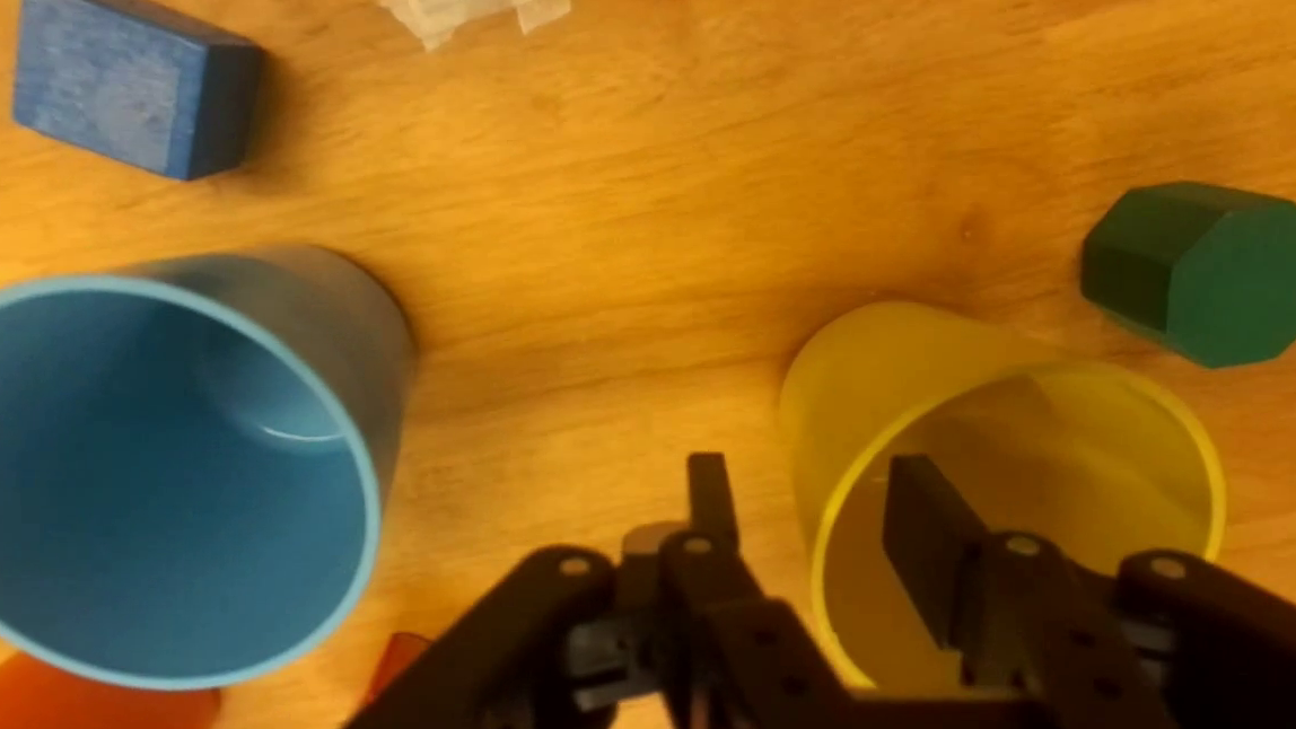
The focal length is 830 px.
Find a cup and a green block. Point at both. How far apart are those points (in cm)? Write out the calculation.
Cup: at (873, 360), depth: about 17.8 cm
Green block: at (1246, 282), depth: about 18.5 cm
Difference in the image plane: about 8.7 cm
Depth difference = 18.5 - 17.8 = 0.7 cm
Total distance = sqrt(difference in the image plane^2 + depth difference^2) = sqrt(8.7^2 + 0.7^2) = 8.7 cm
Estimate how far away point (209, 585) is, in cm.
17.3
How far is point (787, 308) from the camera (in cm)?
22.4
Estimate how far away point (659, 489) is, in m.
0.242
